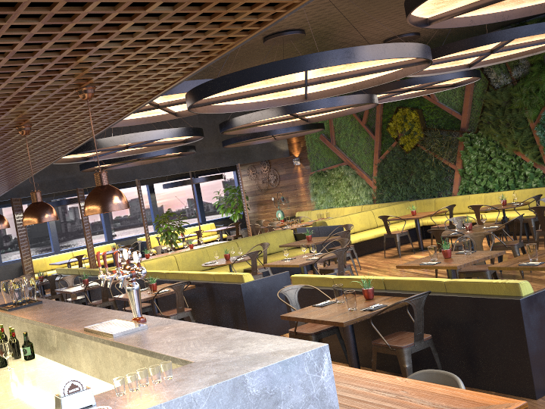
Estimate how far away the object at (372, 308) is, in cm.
600.7
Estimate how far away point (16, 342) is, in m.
5.584
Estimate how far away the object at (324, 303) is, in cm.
658.7
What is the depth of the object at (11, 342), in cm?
572.5
